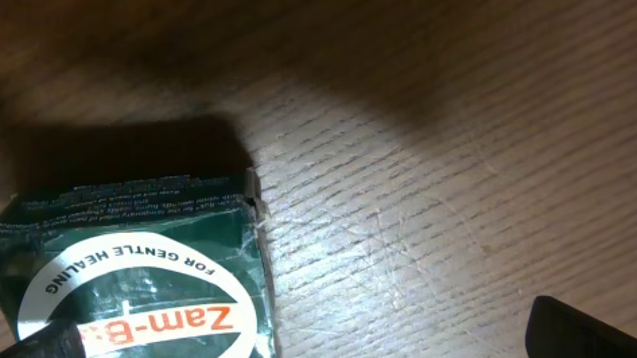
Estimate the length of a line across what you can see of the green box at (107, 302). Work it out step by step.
Real span: about 6.1 cm
Endpoints: (4, 316), (271, 281)
Span in pixels = sqrt((271 - 4)^2 + (316 - 281)^2) = 269 px
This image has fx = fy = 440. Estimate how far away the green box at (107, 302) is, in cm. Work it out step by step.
Distance = focal length * real span / span in pixels = 440 * 6.1 / 269 = 10.0 cm
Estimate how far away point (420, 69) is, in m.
0.11
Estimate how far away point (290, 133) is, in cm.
11.6
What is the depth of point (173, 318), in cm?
10.7
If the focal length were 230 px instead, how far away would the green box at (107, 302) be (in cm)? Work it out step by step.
Distance = focal length * real span / span in pixels = 230 * 6.1 / 269 = 5.2 cm
